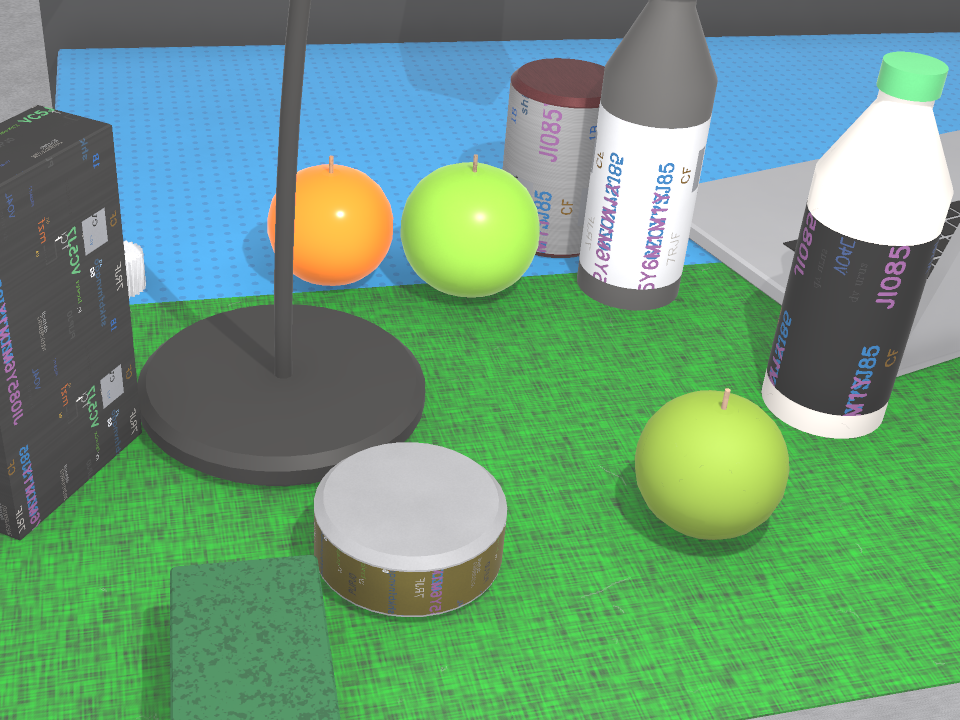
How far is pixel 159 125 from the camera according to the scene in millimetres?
938

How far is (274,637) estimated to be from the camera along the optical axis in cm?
48.1

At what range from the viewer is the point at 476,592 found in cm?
54.1

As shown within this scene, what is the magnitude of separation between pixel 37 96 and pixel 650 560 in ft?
9.408

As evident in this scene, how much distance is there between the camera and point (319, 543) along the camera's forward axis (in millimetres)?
540

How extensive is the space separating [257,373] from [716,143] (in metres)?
0.486

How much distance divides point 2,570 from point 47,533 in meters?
0.028

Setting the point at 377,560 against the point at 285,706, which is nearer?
the point at 285,706

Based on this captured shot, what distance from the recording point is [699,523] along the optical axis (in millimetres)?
564

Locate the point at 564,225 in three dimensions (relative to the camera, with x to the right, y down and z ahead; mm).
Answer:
(54, -85, 795)

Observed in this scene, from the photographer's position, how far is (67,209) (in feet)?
1.717

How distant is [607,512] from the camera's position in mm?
604

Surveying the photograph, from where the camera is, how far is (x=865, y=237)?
603 mm

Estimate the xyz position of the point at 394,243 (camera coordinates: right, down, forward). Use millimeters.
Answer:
(-55, -76, 813)

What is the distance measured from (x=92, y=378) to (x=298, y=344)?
12.8 centimetres

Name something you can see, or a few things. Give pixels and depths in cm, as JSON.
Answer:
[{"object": "bottle", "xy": [862, 258], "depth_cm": 60.9}]

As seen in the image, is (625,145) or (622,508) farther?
(625,145)

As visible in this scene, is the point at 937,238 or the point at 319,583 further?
the point at 937,238
